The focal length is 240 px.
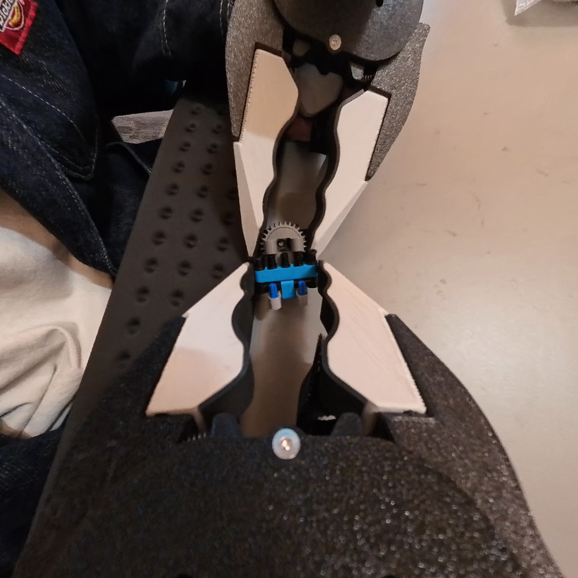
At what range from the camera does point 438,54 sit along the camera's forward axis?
0.235m

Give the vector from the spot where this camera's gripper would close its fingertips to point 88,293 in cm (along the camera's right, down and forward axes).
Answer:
(-17.8, 1.9, 6.4)

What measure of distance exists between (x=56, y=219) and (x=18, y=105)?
69 mm

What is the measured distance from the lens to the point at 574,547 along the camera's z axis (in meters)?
0.118

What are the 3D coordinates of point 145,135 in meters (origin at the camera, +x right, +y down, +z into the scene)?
(-0.711, -0.761, 1.205)

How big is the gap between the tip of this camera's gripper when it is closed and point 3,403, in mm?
242

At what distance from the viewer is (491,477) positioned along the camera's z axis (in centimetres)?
5.0

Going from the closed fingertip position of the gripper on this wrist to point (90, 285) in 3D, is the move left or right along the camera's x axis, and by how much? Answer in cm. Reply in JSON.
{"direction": "left", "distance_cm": 17.6}

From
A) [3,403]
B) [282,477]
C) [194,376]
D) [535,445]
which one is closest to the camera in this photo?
[282,477]

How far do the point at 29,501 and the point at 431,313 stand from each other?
0.267 m

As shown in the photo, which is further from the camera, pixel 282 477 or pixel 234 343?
pixel 234 343

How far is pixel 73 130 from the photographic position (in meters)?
0.171

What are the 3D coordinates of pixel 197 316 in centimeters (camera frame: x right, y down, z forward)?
(-3.5, 1.0, 9.2)

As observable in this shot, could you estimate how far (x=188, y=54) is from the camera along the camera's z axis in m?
0.201

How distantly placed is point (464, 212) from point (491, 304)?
71 millimetres

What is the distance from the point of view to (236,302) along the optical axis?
0.324 feet

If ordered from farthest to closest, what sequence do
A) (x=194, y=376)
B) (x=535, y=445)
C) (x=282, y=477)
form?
(x=535, y=445) → (x=194, y=376) → (x=282, y=477)

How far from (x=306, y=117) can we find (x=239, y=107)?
5.9 cm

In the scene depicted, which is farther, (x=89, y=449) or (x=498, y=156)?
(x=498, y=156)

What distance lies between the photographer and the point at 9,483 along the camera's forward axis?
13.0cm

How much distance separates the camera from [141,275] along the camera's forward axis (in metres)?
0.168

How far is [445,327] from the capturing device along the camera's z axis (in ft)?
0.517

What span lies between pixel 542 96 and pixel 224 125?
0.881 feet

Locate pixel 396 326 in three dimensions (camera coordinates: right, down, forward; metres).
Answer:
(0.039, 0.013, 0.087)

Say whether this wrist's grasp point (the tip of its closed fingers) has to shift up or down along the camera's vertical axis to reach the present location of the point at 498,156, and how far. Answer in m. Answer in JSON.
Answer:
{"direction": "up", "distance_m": 0.089}

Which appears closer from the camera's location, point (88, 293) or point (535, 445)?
point (535, 445)

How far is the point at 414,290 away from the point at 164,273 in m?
0.174
